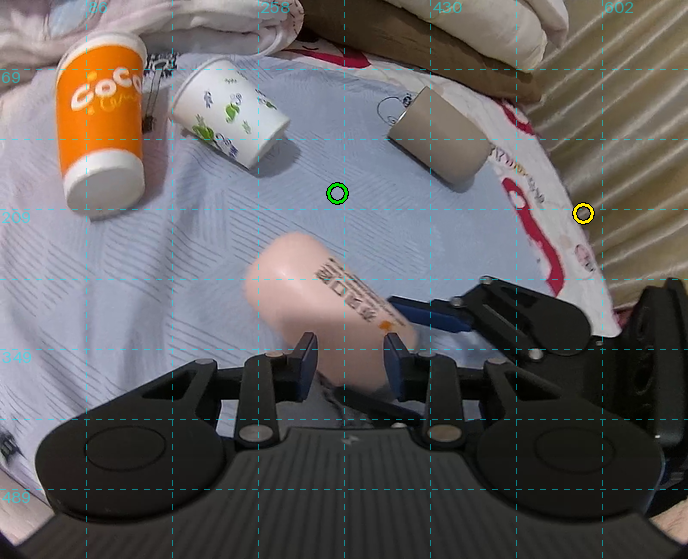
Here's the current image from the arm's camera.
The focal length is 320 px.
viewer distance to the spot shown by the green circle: 27.8 cm
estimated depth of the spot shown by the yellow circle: 78.1 cm
